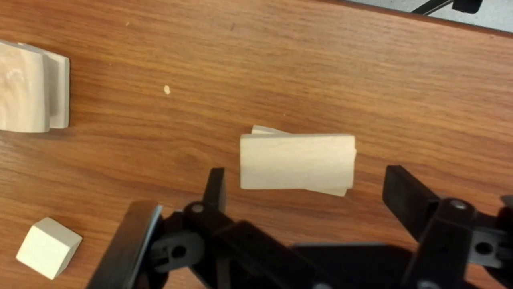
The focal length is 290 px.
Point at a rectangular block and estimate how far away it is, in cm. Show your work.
Position in the image: (297, 161)
Edges: (240, 161), (353, 161)
Apparent size = 353 - 240 = 113 px
Real size ≈ 6.7 cm
Depth = focal length × real size / apparent size = 290 × 6.7 / 113 = 17.2 cm
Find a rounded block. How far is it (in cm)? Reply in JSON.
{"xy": [22, 88], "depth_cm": 17.8}
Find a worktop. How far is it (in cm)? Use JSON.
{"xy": [140, 60], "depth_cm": 20.0}
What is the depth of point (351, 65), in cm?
19.4
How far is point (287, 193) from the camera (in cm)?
21.1
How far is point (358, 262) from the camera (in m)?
0.088
